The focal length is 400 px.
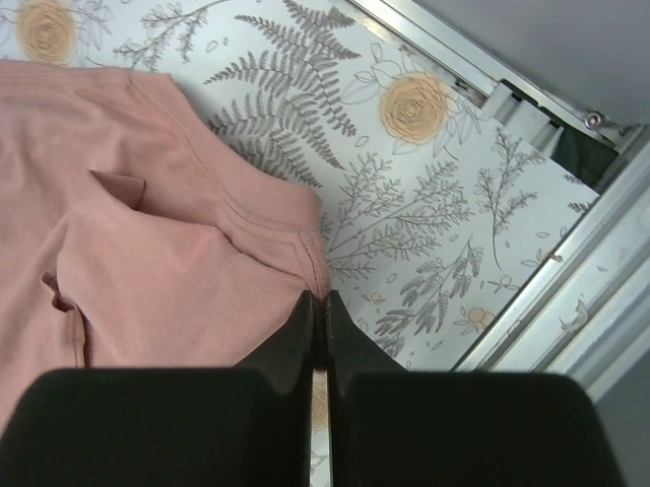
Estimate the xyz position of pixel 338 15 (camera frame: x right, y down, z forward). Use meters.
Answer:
(0.008, -0.137, 0.234)

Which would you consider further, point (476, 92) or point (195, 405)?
point (476, 92)

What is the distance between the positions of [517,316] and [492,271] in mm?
36

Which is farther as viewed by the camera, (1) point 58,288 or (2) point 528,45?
(1) point 58,288

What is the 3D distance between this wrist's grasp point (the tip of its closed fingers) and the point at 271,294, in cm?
4.5

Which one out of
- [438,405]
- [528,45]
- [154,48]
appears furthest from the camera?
[154,48]

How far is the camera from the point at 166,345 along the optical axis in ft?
0.733

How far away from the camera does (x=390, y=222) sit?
25.6 cm

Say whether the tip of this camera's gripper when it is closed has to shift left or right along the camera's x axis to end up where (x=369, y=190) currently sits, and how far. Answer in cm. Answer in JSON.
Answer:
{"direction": "right", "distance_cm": 2.9}

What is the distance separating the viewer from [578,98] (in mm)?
250

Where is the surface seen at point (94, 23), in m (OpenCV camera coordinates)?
(-0.145, -0.141, 0.248)

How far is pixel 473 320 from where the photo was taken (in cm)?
26.3

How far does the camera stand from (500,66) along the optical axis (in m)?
0.255

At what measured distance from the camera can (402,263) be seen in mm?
260

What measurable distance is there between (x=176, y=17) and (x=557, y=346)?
1.059ft

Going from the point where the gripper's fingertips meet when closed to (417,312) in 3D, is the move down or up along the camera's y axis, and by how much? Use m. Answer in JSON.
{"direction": "down", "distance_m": 0.024}

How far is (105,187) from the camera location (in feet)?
0.754

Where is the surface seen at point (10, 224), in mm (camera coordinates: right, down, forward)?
(-206, -15, 258)

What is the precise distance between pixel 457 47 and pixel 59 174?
0.861 feet

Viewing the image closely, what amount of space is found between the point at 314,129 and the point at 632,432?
0.971 feet

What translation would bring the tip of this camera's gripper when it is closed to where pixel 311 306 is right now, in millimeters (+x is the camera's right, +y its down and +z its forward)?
(-3, -1, -25)

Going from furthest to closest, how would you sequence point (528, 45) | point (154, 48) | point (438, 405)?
point (154, 48)
point (528, 45)
point (438, 405)

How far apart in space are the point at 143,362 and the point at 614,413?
1.014 feet

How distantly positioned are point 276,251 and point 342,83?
0.392 ft

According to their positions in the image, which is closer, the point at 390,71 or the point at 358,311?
the point at 390,71

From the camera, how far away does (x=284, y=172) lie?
25.6 centimetres

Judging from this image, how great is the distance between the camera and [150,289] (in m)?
0.222
